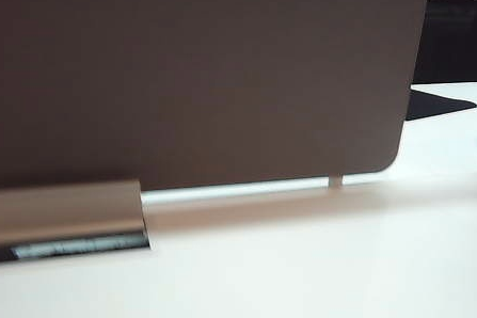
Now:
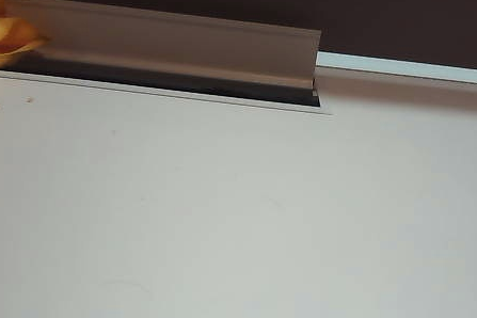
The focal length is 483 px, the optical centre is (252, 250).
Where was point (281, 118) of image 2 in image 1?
[116, 269]
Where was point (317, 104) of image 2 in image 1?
[147, 245]
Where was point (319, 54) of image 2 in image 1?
[143, 196]
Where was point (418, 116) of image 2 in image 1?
[235, 237]
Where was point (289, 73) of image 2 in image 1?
[121, 217]
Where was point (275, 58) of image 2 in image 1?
[106, 207]
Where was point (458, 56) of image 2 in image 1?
[260, 174]
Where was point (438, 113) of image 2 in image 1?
[251, 229]
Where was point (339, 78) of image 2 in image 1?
[168, 211]
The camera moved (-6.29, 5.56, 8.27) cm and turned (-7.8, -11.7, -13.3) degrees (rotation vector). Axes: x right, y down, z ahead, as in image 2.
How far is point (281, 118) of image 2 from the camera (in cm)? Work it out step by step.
Match in image 1: (116, 269)
Lens distortion: small
Without the rotation = (116, 269) rotated by (7.8, 11.7, 13.3) degrees = (224, 184)
Parallax in y = 184 − 118 = 66 px
Pixels from centre = 184 − 250 = -66 px
Depth = (focal length × move down − pixels from centre × move ahead) / parallax = (483 × 5.56 − (-66) × 8.27) / 66 = (2685.48 − (-545.82)) / 66 = 3231.3 / 66 = 49.0 cm
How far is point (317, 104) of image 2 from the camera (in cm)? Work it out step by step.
Match in image 1: (147, 245)
Lens distortion: small
Without the rotation = (147, 245) rotated by (7.8, 11.7, 13.3) degrees = (257, 167)
Parallax in y = 167 − 104 = 63 px
Pixels from centre = 167 − 250 = -83 px
Depth = (focal length × move down − pixels from centre × move ahead) / parallax = (483 × 5.56 − (-83) × 8.27) / 63 = (2685.48 − (-686.41)) / 63 = 3371.89 / 63 = 53.5 cm
